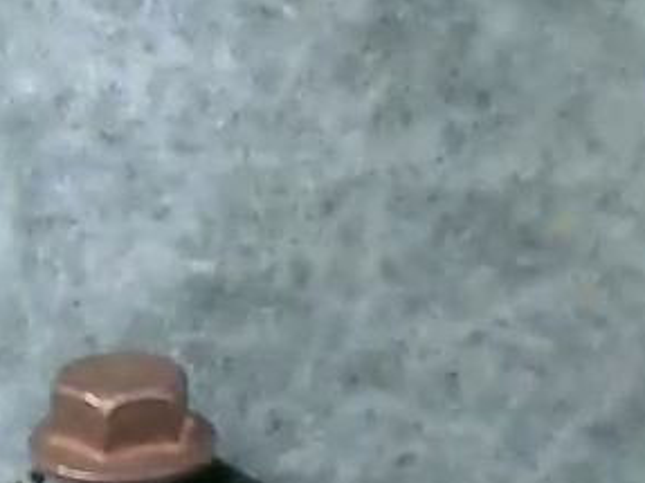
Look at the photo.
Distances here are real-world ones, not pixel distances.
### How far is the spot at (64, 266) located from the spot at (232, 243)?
2.1 centimeters

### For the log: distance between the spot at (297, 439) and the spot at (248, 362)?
1.1 centimeters

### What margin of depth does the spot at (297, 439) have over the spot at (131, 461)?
2.1 centimeters

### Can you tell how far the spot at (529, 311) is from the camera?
13.1 centimeters

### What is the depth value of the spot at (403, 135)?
13.0 centimeters

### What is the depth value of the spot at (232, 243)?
12.6 centimeters

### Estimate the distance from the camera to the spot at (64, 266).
12.2 centimeters

